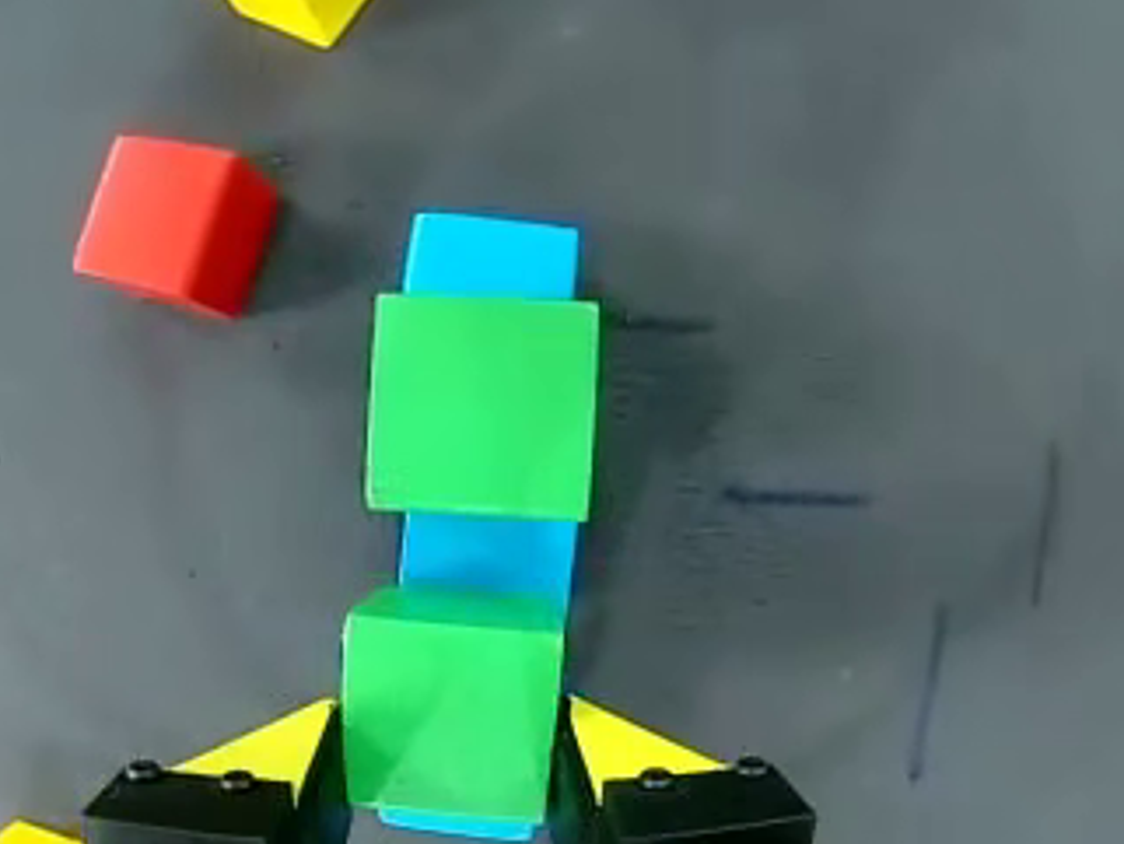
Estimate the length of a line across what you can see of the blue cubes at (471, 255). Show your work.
Physical span ≈ 3.0 cm
Endpoints: (407, 255), (579, 255)
Span in the image = 579 - 407 = 172 px
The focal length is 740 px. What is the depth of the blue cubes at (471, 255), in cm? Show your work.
Depth = focal length * physical span / span in the image = 740 * 3.0 / 172 = 12.9 cm
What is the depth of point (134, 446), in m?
0.162
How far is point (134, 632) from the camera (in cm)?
16.2
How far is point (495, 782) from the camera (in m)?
0.090
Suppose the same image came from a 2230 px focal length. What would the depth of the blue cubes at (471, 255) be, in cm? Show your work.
Depth = focal length * physical span / span in the image = 2230 * 3.0 / 172 = 38.9 cm
